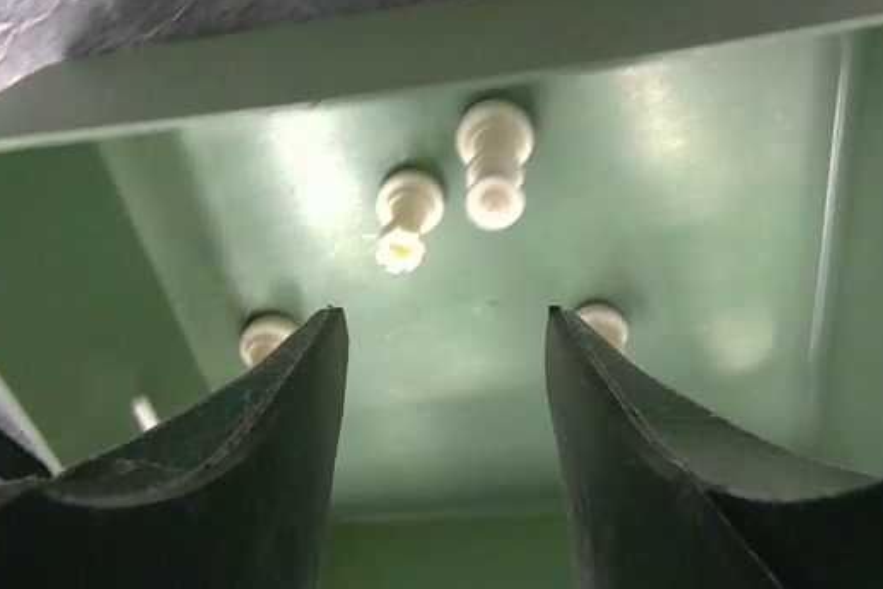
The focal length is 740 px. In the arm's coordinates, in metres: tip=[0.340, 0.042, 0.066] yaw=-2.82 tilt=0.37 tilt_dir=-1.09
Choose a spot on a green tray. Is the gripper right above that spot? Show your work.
Green tray: pixel (772, 98)
Going straight down, the gripper lands at: (458, 202)
Gap right in the image ≈ 0.077 m
Gap up in the image ≈ 0.030 m
Image right, in the arm's axes = (cos(yaw), sin(yaw)) = (cos(-2.82), sin(-2.82)) = (-0.949, -0.316)
Image up, in the arm's axes = (-sin(yaw), cos(yaw)) = (0.316, -0.949)
Move = gap right × image right + gap up × image up = 0.077 × (-0.949, -0.316) + 0.030 × (0.316, -0.949) = (-0.064, -0.053) m
Target = tip + move = (0.340, 0.042) + (-0.064, -0.053) = (0.276, -0.011) m
Length of the move = √((-0.064)² + (-0.053)²) = 0.083 m
Lined up (within 0.02 m)? 0.083 ≥ 0.02, so no
